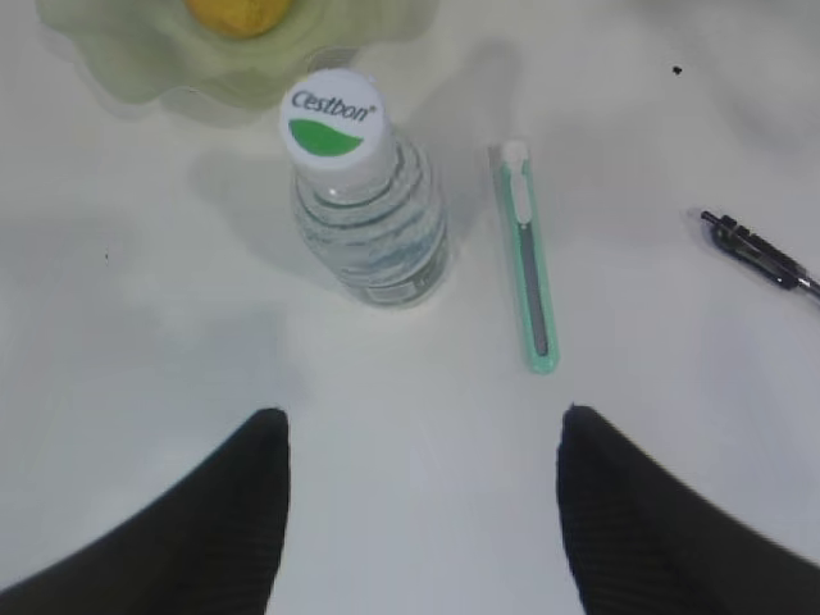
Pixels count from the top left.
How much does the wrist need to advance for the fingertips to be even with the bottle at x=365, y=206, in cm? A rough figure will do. 10
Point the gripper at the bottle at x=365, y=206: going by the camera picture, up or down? up
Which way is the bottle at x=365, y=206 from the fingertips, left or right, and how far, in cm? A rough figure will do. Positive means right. -2
